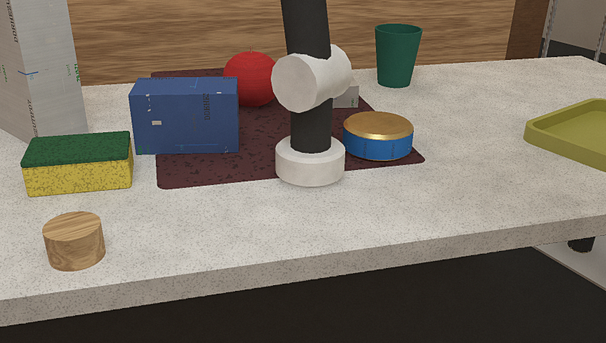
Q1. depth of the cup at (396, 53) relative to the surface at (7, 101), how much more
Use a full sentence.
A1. The distance from the camera to the cup at (396, 53) minus the distance to the surface at (7, 101) comes out to 19.1 cm.

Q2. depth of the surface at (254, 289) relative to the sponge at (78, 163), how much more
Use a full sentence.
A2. The distance from the camera to the surface at (254, 289) minus the distance to the sponge at (78, 163) comes out to 90.1 cm.

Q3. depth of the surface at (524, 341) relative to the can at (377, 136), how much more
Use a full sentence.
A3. The distance from the camera to the surface at (524, 341) minus the distance to the can at (377, 136) comes out to 67.4 cm.

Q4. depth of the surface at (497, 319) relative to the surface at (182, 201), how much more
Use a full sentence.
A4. The distance from the camera to the surface at (497, 319) minus the distance to the surface at (182, 201) comes out to 81.4 cm.

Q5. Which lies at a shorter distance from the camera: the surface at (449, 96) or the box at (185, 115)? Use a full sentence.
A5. Between the surface at (449, 96) and the box at (185, 115), the one that comes first in depth is the box at (185, 115).

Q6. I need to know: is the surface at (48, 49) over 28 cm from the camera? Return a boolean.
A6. True

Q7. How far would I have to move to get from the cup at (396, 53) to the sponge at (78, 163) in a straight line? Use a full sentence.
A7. distance from the cup at (396, 53) to the sponge at (78, 163) is roughly 51.5 cm

